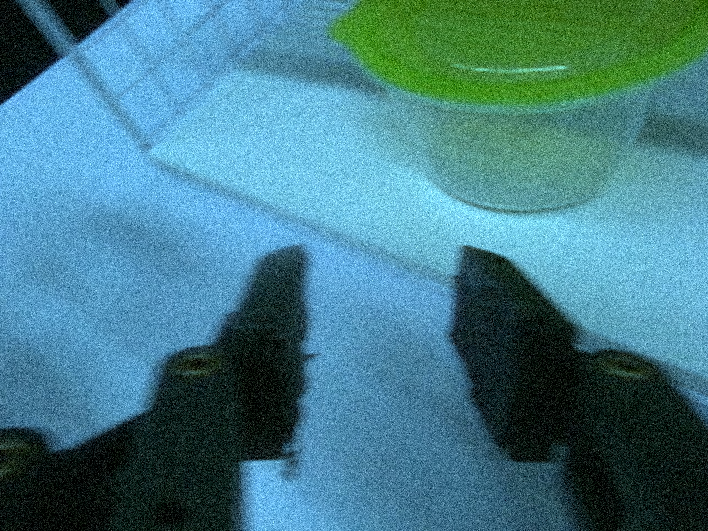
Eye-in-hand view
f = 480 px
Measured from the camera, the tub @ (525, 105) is 0.116 m away.
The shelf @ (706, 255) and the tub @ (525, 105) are 0.079 m apart.
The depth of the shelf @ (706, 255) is 0.147 m.
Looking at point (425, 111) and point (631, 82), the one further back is point (425, 111).
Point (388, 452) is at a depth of 0.149 m.
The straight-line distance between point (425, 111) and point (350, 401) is 0.096 m.
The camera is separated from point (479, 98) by 0.121 m.
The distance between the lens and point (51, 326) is 0.214 m.
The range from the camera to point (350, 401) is 0.161 m.
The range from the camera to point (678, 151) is 0.170 m.
